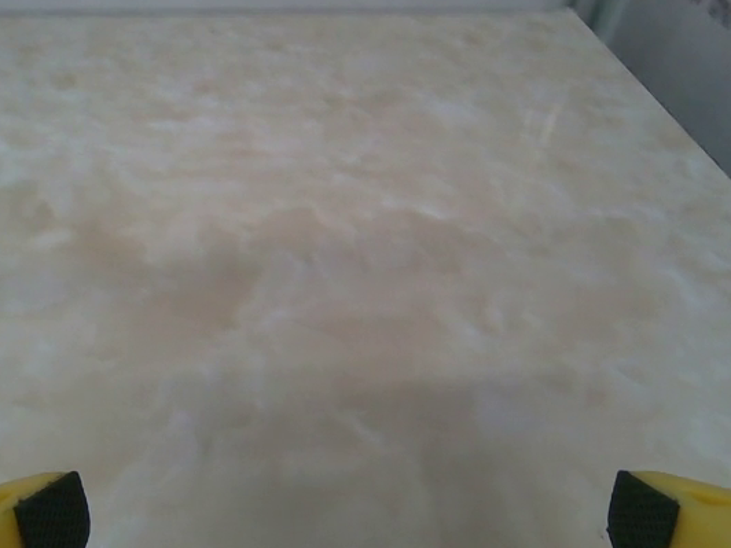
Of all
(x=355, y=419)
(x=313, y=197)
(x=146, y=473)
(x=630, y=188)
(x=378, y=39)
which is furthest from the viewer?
(x=378, y=39)

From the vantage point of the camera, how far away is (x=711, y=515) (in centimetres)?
7.2

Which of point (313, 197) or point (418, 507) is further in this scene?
point (313, 197)

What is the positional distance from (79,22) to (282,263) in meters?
0.256

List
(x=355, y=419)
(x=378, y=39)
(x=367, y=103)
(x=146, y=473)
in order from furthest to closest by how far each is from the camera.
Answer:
(x=378, y=39) → (x=367, y=103) → (x=355, y=419) → (x=146, y=473)

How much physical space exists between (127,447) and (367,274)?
11.7 cm

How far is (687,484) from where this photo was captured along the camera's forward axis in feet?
0.273

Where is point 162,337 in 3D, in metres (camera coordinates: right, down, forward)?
(-0.079, 0.025, 0.206)

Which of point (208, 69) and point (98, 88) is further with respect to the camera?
point (208, 69)

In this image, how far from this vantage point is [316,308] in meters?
0.223

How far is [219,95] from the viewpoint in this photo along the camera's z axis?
31.8cm

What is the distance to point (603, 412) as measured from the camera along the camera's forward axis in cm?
20.4

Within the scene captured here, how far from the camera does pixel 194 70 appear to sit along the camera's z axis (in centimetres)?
33.3

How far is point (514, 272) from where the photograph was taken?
24.8 cm

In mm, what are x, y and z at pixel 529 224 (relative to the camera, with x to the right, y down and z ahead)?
(81, -24, 270)

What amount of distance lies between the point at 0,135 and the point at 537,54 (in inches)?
13.47

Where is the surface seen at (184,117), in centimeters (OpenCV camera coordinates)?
(-10.1, -8.7, 30.0)

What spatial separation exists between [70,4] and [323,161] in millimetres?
248

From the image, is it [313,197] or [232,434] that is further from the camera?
[313,197]

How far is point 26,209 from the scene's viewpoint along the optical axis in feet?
0.797

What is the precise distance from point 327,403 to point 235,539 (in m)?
0.055

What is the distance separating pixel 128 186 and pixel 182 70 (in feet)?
0.357

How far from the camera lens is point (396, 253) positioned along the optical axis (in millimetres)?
248
